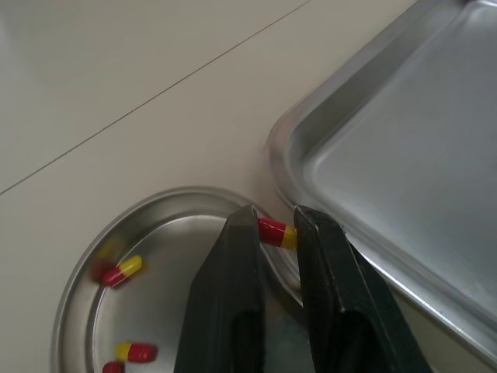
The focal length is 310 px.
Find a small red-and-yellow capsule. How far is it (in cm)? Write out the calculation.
Pixel: (133, 353)
Edges: (115, 351), (156, 354)
Apparent span = √((156 - 115)² + (354 - 351)²) = 41 px
True span ≈ 1.9 cm
Depth = focal length · true span / apparent span = 310 · 1.9 / 41 = 14.4 cm
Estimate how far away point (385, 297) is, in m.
0.06
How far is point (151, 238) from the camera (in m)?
0.17
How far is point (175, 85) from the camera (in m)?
0.26
